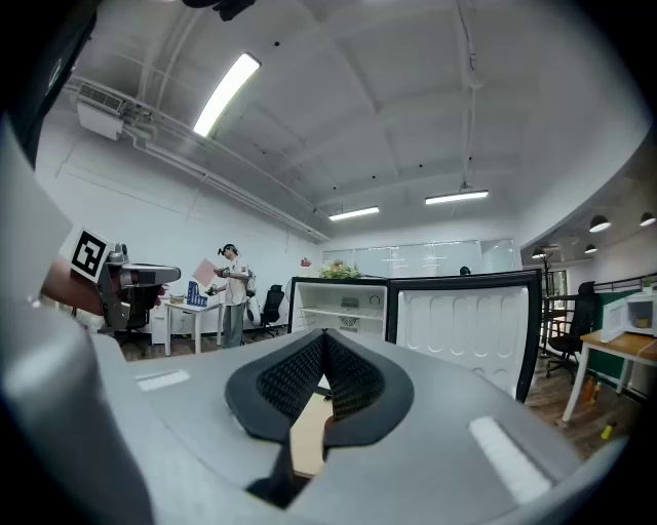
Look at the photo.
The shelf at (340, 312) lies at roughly 64.1 cm from the camera.
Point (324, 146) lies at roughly 273.9 cm from the camera.
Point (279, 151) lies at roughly 285.2 cm from the camera.
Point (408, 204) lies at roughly 418.5 cm from the camera.
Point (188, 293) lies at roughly 157.7 cm from the camera.
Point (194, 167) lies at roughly 183.2 cm from the camera.
